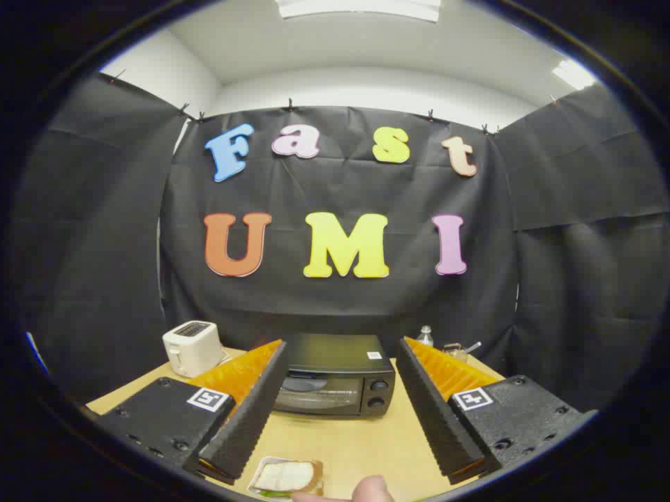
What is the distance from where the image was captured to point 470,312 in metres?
0.857

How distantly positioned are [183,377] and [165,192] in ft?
3.091

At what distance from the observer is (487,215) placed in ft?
2.890

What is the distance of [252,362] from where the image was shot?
4.18 inches

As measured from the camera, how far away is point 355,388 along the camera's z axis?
1.209 ft

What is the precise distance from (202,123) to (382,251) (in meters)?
1.295

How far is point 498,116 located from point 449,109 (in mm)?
463

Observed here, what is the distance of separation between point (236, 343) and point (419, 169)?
1.221 metres

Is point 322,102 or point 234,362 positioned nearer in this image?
point 234,362

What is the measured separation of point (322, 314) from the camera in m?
0.847

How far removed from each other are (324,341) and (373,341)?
0.126 m

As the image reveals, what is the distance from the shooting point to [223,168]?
0.902 m

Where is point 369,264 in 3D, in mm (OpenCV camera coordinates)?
(138, 62, 893)

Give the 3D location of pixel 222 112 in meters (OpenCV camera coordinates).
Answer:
(-0.690, -0.954, 0.957)

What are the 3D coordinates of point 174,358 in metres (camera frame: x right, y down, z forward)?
(-0.473, 0.353, 0.448)

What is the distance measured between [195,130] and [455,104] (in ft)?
5.210

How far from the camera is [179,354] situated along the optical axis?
453 millimetres

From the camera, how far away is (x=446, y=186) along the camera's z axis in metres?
0.911

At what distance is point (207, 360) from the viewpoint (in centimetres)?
54.3

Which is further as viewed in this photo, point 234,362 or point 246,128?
point 246,128

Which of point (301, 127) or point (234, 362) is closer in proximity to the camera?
point (234, 362)
